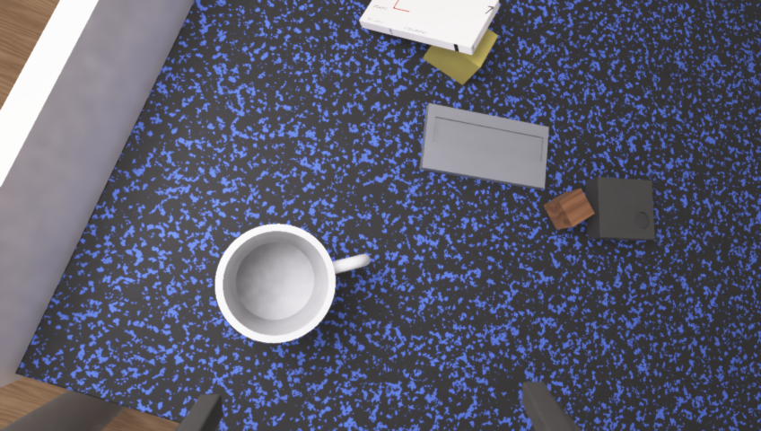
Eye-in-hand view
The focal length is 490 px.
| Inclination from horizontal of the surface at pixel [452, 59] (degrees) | 90° |
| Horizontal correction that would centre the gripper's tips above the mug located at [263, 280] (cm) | 4.1 cm |
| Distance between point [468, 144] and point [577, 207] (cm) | 13.4 cm |
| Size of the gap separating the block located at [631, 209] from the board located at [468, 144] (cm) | 5.6 cm |
